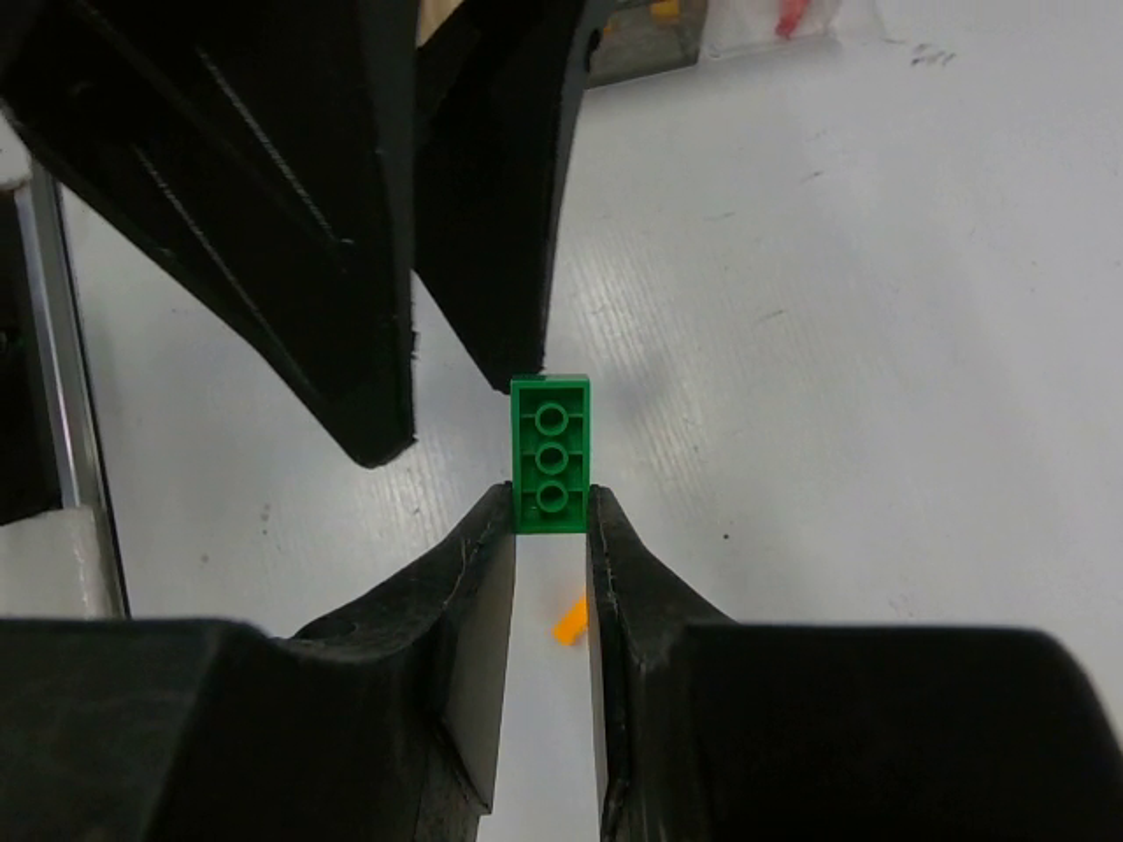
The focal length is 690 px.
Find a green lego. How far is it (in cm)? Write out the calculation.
Pixel: (551, 420)
Edges: (513, 454), (588, 454)
Size in pixels = 588 - 513 = 75 px
True size ≈ 1.5 cm
Distance from the camera = focal length × true size / size in pixels = 690 × 1.5 / 75 = 13.8 cm
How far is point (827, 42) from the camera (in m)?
0.408
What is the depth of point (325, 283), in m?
0.110
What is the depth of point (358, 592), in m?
0.362
